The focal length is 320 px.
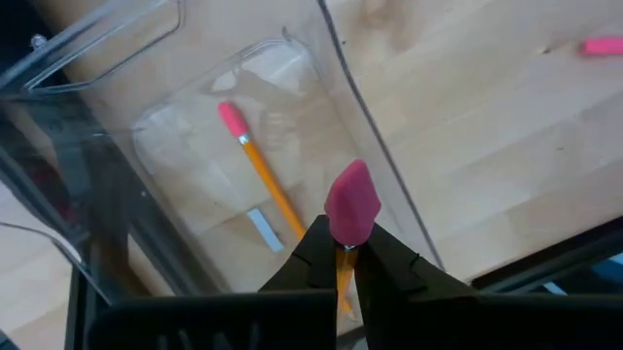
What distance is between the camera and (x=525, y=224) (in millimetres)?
246

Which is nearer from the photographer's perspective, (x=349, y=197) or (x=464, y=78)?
(x=349, y=197)

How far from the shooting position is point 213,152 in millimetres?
232

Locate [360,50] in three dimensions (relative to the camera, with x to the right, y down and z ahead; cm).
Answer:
(3.1, -8.6, 21.1)

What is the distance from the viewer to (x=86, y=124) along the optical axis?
0.713 feet

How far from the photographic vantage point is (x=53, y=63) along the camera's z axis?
20.6 cm

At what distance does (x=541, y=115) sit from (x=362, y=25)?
0.142 meters

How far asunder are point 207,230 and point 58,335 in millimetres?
182

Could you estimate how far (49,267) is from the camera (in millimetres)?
263

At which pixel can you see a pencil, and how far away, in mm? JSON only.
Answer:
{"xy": [350, 208], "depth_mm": 80}

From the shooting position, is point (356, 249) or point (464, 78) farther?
point (464, 78)

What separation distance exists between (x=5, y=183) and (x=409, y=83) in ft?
0.963

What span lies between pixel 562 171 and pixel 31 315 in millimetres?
457

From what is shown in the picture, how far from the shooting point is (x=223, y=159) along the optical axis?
234 millimetres

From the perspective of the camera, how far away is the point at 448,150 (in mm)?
230

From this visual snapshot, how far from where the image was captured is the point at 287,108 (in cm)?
22.2

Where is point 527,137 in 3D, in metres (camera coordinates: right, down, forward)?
(0.154, -0.029, 0.226)

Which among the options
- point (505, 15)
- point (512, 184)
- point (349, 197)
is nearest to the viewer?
point (349, 197)
